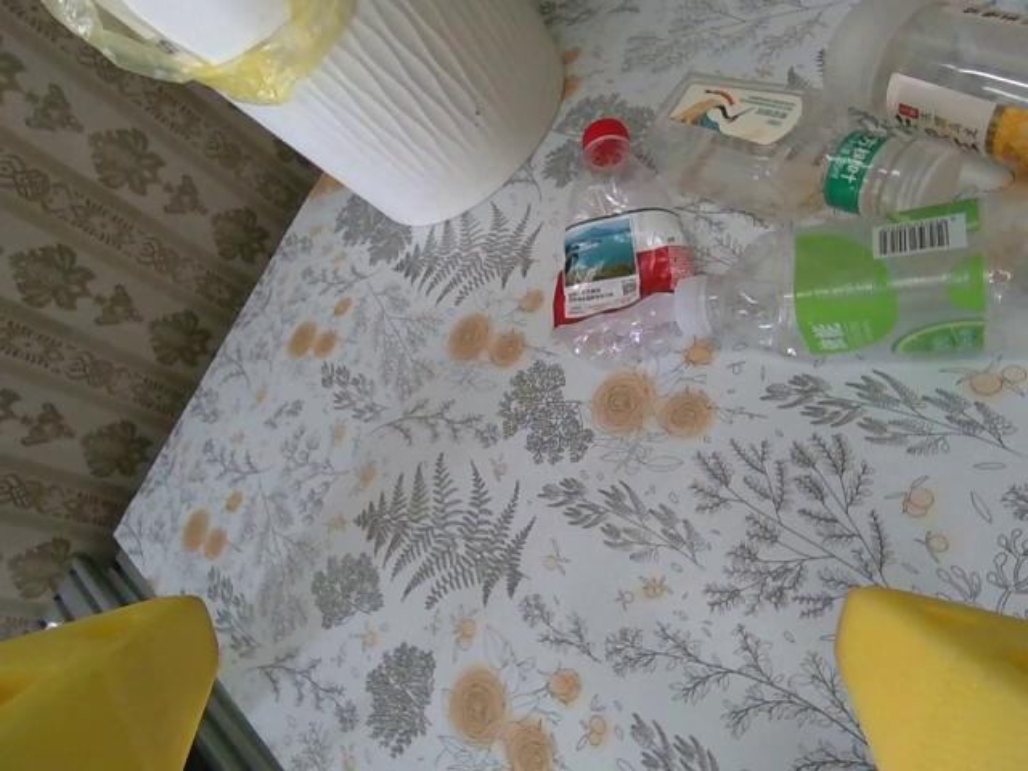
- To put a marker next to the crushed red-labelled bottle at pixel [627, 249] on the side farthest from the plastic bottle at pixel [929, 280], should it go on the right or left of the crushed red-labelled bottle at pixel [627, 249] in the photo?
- Left
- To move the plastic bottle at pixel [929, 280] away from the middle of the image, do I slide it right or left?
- Right
